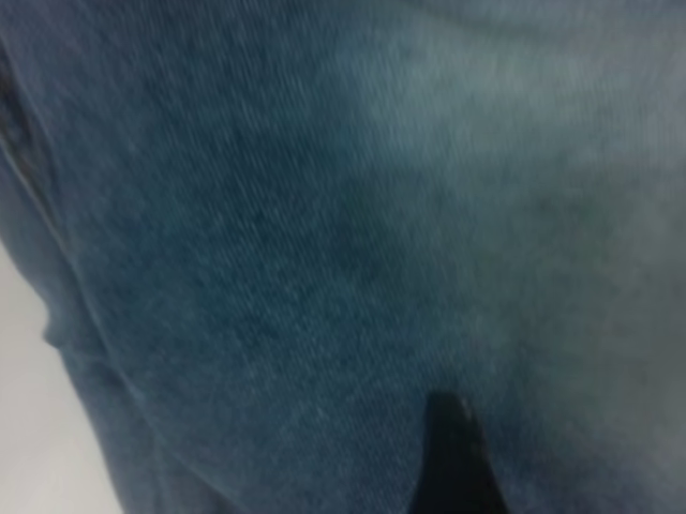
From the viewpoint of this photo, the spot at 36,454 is 148 mm away.
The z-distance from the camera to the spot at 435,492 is 90 mm.
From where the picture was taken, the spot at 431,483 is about 93 mm away.
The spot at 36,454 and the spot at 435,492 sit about 100 mm from each other.
